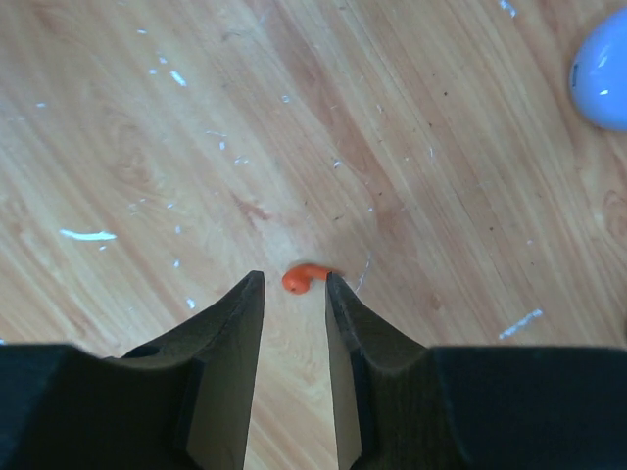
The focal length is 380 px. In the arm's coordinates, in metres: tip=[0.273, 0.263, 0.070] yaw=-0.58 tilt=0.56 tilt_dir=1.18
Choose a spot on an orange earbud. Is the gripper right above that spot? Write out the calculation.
Orange earbud: pixel (297, 279)
Where the gripper would land: (311, 235)
Error right in the picture ≈ -0.007 m
Error up in the picture ≈ -0.024 m
Picture right, in the arm's axes = (cos(yaw), sin(yaw)) = (cos(-0.58), sin(-0.58)) = (0.836, -0.548)
Picture up, in the arm's axes = (-sin(yaw), cos(yaw)) = (0.548, 0.836)
Move = error right · picture right + error up · picture up = -0.007 · (0.836, -0.548) + (-0.024) · (0.548, 0.836) = (-0.019, -0.016) m
Goal = tip + move = (0.273, 0.263) + (-0.019, -0.016) = (0.254, 0.247) m
Distance to move = √((-0.019)² + (-0.016)²) = 0.025 m
Lined up (within 0.02 m)? 0.025 ≥ 0.02, so no
